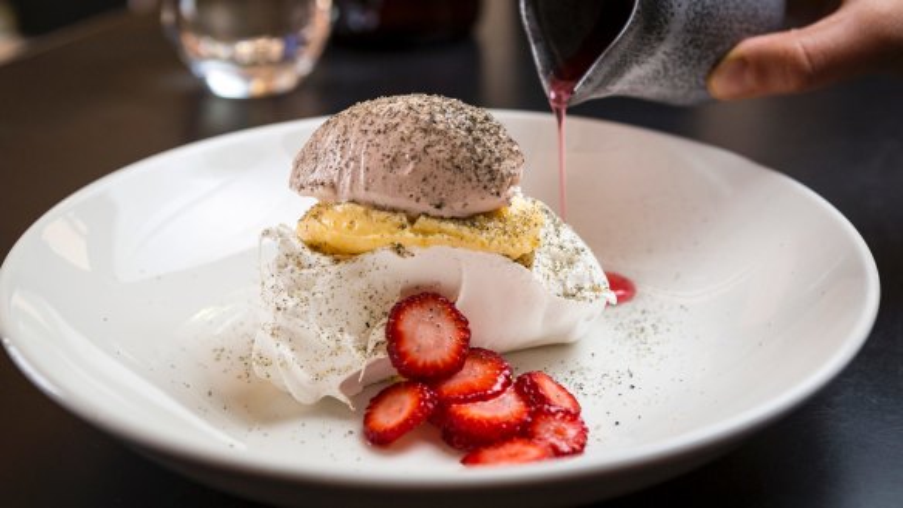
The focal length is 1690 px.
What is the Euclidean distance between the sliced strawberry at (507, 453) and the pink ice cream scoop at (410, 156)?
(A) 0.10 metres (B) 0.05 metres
A

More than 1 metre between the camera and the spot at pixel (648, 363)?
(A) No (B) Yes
A

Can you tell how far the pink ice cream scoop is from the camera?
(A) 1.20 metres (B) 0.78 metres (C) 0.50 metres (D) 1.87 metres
C

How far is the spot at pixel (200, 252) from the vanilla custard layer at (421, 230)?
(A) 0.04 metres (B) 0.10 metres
B

